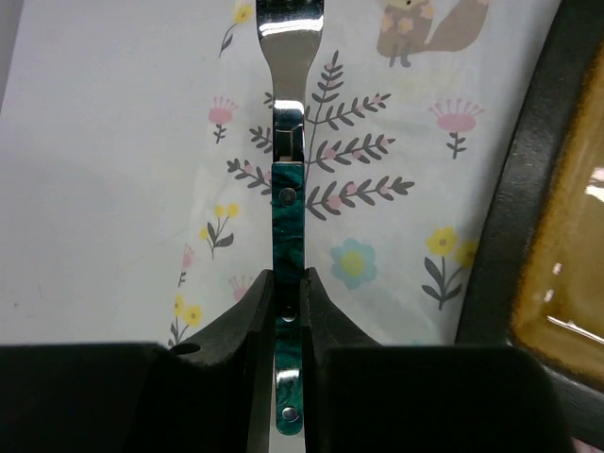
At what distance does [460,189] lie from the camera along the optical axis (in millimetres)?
183

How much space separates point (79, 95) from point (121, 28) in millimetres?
61

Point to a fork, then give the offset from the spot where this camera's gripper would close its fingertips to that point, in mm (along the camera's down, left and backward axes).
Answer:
(288,202), offset (-28, 0, 20)

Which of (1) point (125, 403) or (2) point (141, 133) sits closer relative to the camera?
(1) point (125, 403)

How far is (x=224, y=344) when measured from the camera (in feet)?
0.252

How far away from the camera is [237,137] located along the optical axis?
0.232 meters

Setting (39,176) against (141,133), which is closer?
(141,133)

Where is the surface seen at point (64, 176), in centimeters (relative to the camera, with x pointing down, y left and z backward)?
(-4.1, 18.8, -29.0)

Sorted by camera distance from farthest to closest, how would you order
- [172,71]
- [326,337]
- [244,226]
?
[172,71], [244,226], [326,337]

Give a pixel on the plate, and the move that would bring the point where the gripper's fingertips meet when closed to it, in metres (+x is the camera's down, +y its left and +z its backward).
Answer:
[552, 284], offset (0.005, -0.115, -0.014)

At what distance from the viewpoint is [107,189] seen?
27.2 cm

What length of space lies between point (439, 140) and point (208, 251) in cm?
15.0

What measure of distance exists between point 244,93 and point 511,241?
17.0cm

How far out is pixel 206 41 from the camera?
244 millimetres

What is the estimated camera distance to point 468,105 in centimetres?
18.3

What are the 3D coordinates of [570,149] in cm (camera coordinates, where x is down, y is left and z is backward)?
(-3.4, -11.2, -15.5)

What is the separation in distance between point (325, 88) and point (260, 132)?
4.6 centimetres

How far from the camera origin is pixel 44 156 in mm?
299

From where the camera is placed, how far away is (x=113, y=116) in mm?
273
